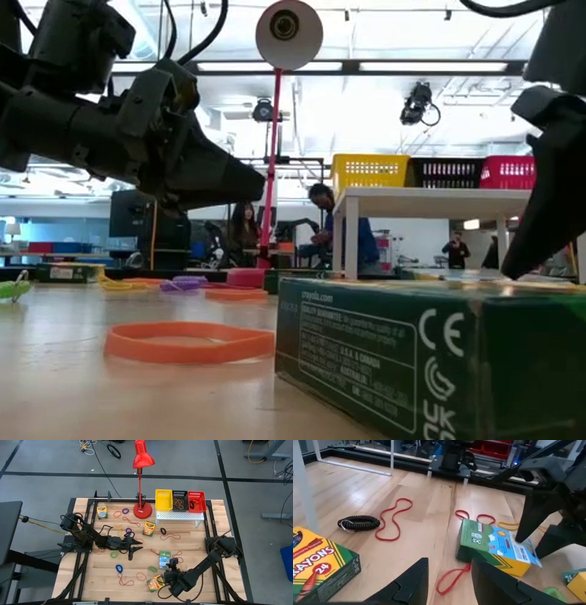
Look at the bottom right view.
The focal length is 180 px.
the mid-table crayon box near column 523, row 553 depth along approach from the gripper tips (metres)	0.132
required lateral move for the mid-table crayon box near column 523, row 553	right
